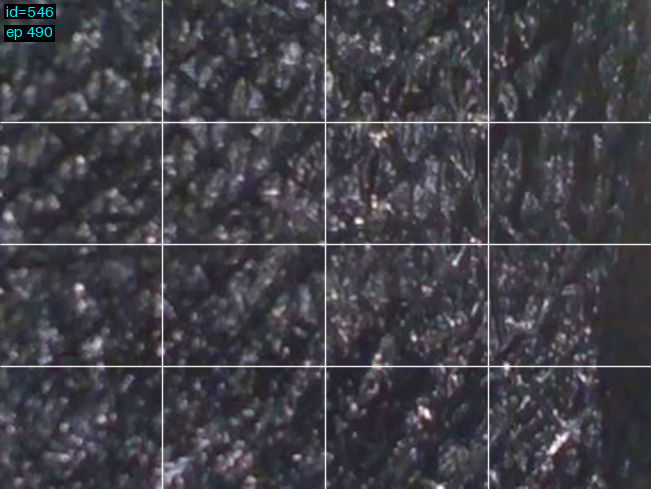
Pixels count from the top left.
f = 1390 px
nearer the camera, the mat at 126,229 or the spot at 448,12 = the mat at 126,229
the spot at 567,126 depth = 0.27 m
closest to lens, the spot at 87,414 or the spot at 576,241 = the spot at 87,414
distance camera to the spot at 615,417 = 0.24 m
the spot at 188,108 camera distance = 0.24 m
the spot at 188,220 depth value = 0.23 m
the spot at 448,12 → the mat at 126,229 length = 0.08 m
